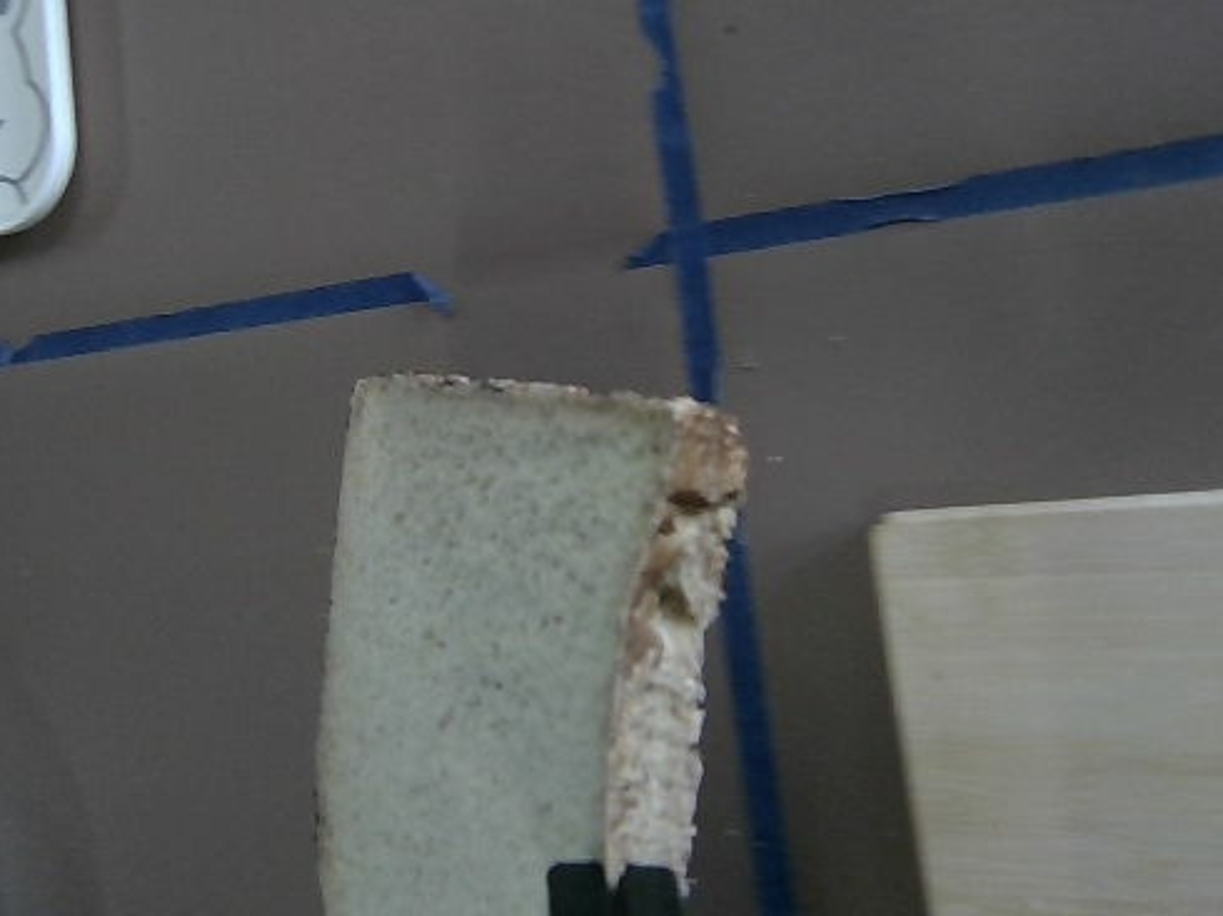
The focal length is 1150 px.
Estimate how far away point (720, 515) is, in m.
0.166
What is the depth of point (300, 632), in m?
0.386
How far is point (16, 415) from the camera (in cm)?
44.2
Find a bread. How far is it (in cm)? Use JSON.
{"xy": [527, 565], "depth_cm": 16.7}
